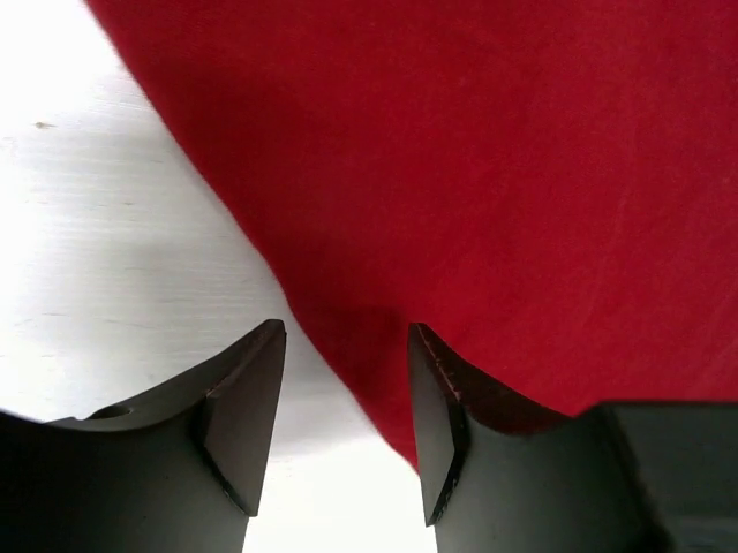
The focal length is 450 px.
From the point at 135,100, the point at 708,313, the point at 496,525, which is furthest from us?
the point at 708,313

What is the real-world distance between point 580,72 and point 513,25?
1.18 inches

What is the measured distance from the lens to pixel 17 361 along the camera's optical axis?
14.2 cm

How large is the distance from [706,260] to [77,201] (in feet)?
0.822

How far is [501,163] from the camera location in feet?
0.510

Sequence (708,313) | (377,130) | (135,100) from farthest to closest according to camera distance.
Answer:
(708,313) > (377,130) > (135,100)

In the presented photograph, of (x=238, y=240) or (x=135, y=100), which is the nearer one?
(x=135, y=100)

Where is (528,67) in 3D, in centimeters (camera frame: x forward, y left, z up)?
(14.2, -5.3, 6.8)

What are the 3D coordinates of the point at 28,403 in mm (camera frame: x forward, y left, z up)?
(150, 111, -41)

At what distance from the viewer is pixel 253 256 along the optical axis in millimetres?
147

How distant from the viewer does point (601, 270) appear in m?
0.191

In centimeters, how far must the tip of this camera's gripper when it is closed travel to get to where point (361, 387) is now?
4.5

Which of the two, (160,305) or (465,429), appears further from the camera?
(160,305)

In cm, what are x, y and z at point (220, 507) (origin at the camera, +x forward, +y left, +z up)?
(8.6, 2.7, -4.3)

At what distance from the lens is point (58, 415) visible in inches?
6.10

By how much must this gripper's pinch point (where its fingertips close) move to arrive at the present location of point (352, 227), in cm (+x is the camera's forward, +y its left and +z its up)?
(0.2, -0.3, 3.5)

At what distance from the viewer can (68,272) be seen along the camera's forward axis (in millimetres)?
134

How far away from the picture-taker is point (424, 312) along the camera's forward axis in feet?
0.578

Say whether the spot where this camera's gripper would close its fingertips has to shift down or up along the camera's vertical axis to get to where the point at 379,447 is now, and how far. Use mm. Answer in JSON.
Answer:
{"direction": "down", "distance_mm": 59}

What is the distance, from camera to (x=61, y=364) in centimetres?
14.7

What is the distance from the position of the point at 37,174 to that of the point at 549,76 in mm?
154

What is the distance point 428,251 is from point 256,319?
66 millimetres

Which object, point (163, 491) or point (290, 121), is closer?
point (163, 491)

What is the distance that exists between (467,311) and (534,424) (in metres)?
0.117

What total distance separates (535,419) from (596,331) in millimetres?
159

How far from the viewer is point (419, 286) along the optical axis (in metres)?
0.170

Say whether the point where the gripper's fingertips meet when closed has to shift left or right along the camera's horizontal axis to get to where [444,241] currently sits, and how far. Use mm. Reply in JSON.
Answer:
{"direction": "right", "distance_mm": 36}
